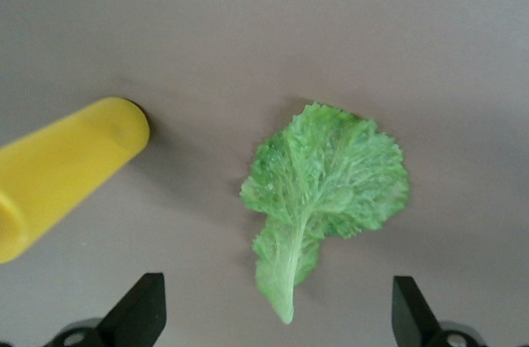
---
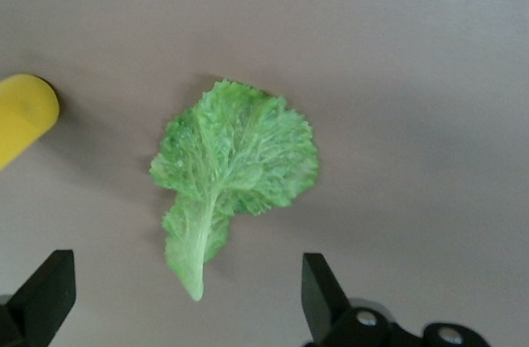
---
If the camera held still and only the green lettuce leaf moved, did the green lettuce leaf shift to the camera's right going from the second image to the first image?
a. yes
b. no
a

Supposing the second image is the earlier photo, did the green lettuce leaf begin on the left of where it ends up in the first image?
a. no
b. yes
b

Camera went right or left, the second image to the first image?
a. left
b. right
a

